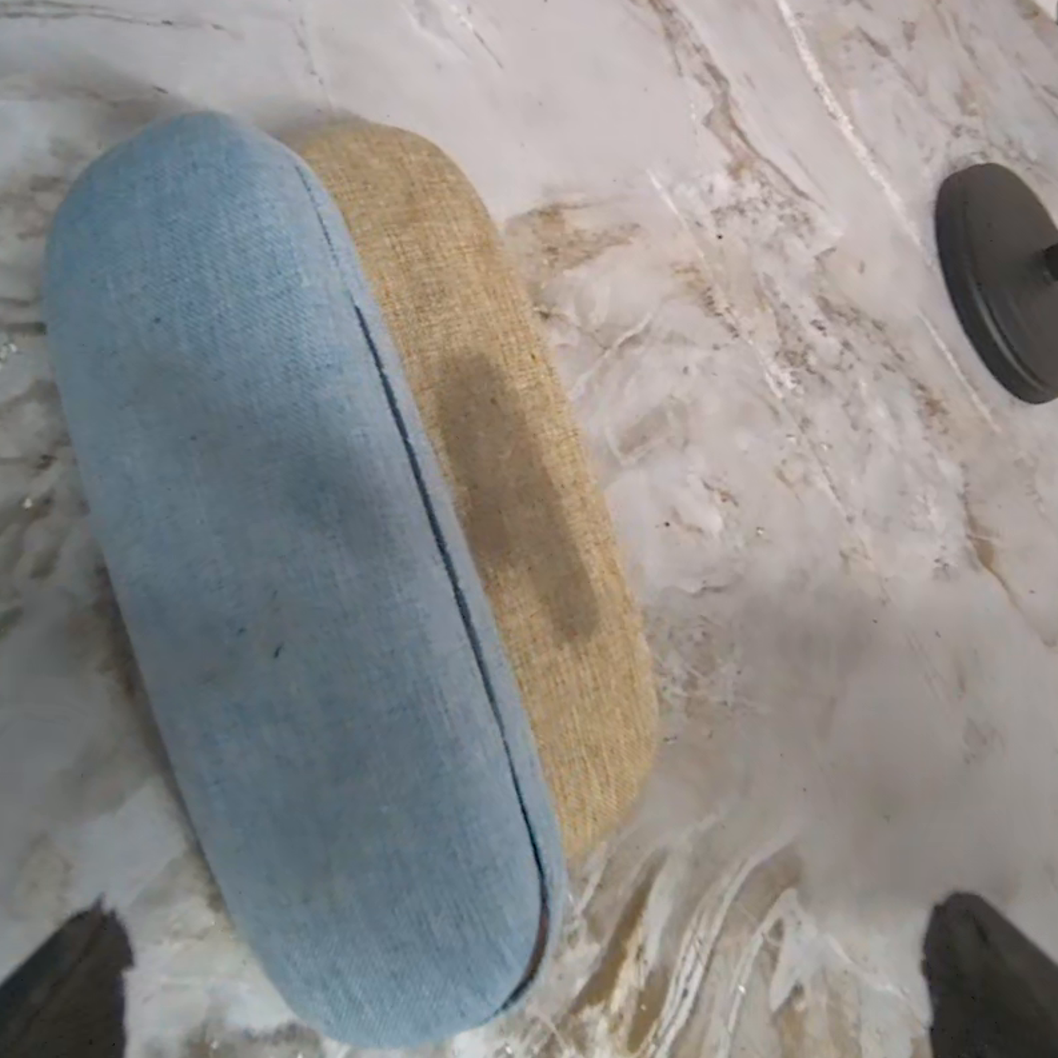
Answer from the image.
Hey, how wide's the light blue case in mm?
103 millimetres.
